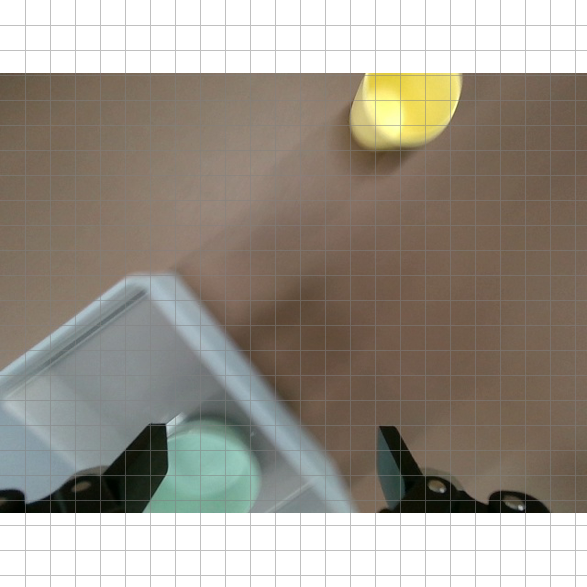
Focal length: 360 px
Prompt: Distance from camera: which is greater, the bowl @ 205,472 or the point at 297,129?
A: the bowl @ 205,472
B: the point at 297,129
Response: A

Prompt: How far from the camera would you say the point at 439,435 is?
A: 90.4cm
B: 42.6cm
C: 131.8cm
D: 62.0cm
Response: B

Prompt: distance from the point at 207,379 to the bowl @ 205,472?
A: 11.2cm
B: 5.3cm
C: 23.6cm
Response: A

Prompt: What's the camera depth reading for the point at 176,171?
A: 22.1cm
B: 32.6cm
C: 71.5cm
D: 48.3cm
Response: B

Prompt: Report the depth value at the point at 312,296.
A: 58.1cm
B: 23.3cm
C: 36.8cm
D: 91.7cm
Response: C

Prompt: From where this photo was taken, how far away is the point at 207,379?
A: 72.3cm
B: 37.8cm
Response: B

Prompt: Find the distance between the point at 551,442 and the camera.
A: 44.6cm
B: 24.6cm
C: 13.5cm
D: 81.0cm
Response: A

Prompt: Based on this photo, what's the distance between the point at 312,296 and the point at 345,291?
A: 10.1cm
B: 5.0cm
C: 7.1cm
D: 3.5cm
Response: D

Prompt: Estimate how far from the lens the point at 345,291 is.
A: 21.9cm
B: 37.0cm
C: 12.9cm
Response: B

